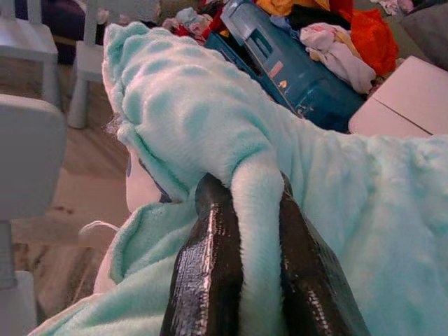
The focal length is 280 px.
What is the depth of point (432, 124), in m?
0.56
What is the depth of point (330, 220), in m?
0.11
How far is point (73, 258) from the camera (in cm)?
92.1
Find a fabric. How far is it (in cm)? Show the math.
Position in the image: (325, 48)
Endpoints: (305, 27), (374, 78)
Size in the image = √((374 − 305)² + (78 − 27)²) = 86 px
True size ≈ 24.1 cm
Distance from the camera = focal length × true size / size in the image = 280 × 24.1 / 86 = 78.5 cm
